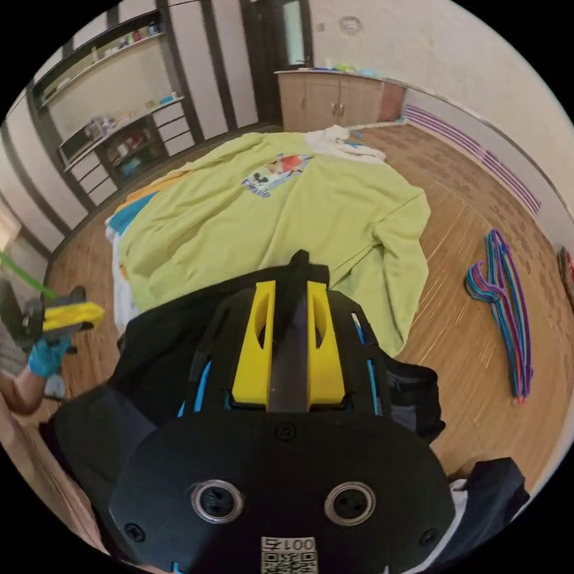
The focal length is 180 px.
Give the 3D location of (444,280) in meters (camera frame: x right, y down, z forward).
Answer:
(0.360, -0.013, 0.336)

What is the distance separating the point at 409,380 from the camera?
9.36 inches

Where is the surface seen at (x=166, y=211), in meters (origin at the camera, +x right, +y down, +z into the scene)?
(-0.304, -0.191, 0.386)

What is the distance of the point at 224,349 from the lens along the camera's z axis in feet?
0.242

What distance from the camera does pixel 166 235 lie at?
320 millimetres

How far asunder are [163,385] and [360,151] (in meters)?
0.759

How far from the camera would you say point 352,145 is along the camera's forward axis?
0.490 meters

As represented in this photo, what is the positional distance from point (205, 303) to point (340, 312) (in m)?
0.245

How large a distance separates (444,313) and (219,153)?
77.0 centimetres

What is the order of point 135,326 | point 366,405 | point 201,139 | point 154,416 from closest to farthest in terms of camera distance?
point 366,405, point 154,416, point 135,326, point 201,139

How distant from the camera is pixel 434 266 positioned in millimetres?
353

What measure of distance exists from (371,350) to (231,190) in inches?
16.68

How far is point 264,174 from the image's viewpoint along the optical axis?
398 mm

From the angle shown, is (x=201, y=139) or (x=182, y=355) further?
(x=201, y=139)

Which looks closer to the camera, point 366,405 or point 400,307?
point 366,405

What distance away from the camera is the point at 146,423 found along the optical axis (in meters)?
0.205

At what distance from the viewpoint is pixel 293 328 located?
0.271 meters

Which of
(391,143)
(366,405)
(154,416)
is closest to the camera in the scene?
(366,405)

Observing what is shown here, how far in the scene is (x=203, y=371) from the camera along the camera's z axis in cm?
6.5

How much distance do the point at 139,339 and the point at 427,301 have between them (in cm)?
55.7

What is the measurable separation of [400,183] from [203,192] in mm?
466

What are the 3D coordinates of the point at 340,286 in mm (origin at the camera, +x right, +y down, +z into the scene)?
(94, -2, 321)

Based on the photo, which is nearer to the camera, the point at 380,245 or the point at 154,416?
the point at 154,416
